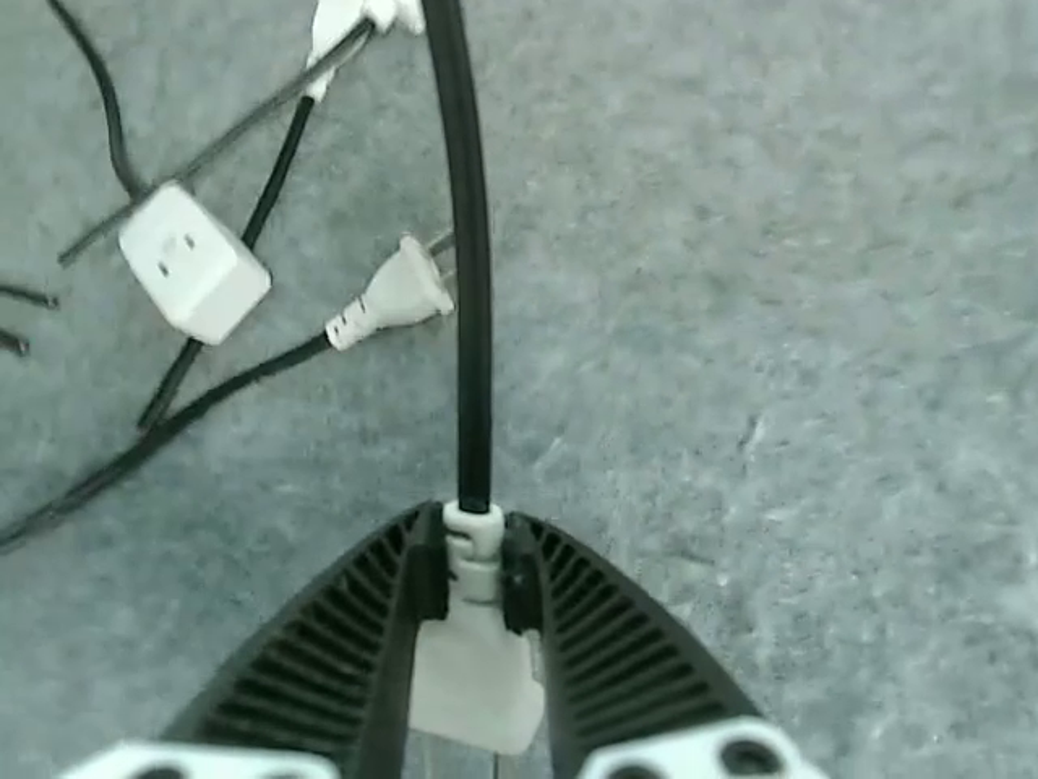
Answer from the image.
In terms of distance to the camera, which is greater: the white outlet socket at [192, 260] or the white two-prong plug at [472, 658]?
the white outlet socket
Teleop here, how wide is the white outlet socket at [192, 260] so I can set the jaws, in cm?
~3.2 cm
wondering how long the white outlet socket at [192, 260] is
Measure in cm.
~5.2 cm
